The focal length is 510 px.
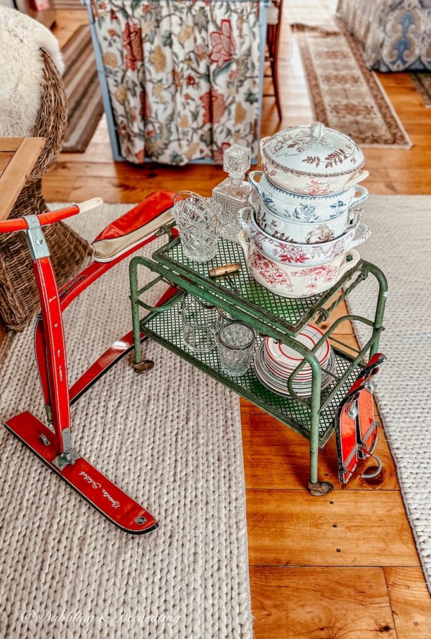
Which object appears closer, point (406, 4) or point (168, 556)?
point (168, 556)

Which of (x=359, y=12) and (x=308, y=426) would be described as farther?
(x=359, y=12)

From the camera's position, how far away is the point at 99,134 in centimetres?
281

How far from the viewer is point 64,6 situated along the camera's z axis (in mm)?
4496

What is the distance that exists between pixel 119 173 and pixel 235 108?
648 millimetres

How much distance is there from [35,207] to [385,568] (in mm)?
1506

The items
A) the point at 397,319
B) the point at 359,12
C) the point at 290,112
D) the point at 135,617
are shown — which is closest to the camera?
the point at 135,617

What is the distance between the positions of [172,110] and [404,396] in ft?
5.18

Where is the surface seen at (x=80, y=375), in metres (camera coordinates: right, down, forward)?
(-0.42, 0.17, 1.58)

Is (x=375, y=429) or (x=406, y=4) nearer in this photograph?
(x=375, y=429)

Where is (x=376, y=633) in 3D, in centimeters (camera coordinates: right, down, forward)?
(34, 67, 109)

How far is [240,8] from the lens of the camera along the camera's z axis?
1.96 meters

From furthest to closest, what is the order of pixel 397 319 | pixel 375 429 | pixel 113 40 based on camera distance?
pixel 113 40, pixel 397 319, pixel 375 429

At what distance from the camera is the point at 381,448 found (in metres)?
1.41

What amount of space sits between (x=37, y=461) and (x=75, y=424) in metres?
0.14

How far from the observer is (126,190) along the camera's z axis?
7.81 ft

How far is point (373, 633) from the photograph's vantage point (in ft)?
3.57

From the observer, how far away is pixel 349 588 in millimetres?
1152

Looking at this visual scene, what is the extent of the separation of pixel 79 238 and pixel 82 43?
257cm

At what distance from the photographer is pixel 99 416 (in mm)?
1471

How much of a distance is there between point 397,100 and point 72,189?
2.05 metres

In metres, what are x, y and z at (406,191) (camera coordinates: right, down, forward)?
(0.89, -0.60, 2.37)

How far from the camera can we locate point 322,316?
111 centimetres
